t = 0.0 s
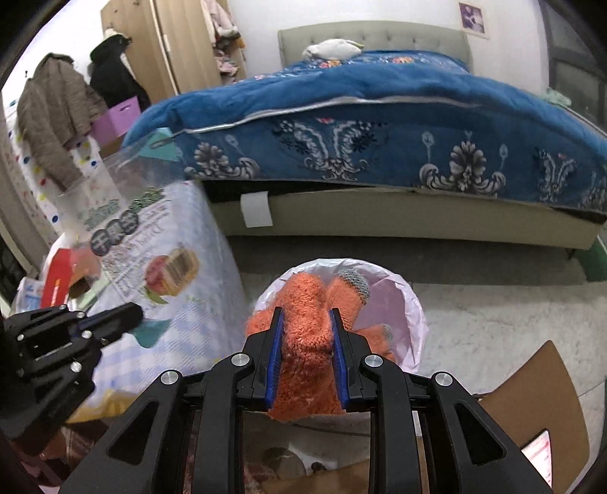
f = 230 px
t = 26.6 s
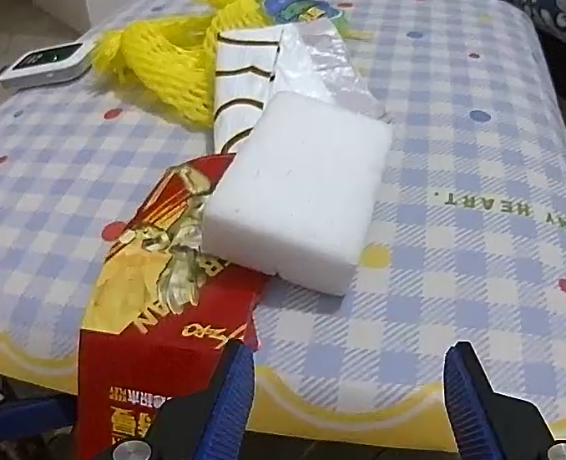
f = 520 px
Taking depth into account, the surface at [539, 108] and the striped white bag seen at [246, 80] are 21.5 cm apart.
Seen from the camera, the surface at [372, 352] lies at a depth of 20.5 cm.
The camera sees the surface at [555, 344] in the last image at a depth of 20.0 cm.
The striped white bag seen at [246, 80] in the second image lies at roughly 30.7 cm from the camera.
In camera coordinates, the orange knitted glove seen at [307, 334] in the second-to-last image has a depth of 9.8 cm.
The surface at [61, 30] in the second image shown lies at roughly 170.9 cm from the camera.
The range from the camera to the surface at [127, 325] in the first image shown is 12.0 cm.
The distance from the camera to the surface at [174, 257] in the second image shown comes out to 24.2 cm.
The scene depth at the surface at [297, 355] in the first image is 9.9 cm.
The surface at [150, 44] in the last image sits 35.9 cm from the camera.
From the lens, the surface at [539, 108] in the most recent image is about 34.1 cm away.
